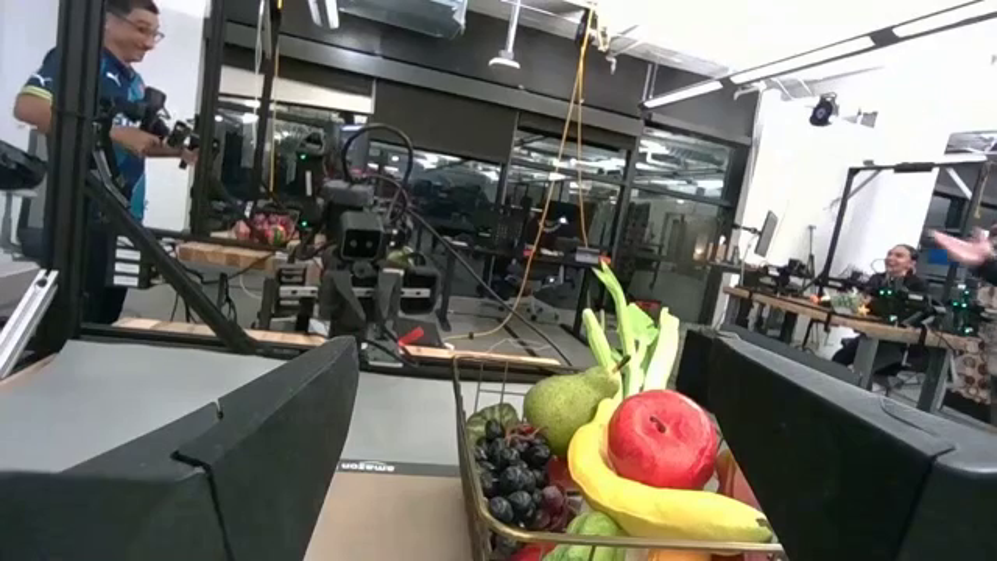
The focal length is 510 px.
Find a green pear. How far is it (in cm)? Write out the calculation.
Location: (563, 399)
Endpoints: (546, 380), (591, 418)
Apparent size = √((591 − 546)² + (418 − 380)²) = 59 px
Real size ≈ 5.3 cm
Distance from the camera = focal length × real size ÷ apparent size = 510 × 5.3 ÷ 59 = 45.8 cm
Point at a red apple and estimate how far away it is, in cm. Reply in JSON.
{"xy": [662, 435], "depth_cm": 36.0}
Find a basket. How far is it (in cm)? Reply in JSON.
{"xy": [469, 366], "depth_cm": 82.7}
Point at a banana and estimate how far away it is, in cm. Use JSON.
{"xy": [659, 513], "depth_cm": 31.5}
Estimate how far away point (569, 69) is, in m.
4.429
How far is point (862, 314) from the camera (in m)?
3.164
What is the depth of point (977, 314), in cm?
317.9
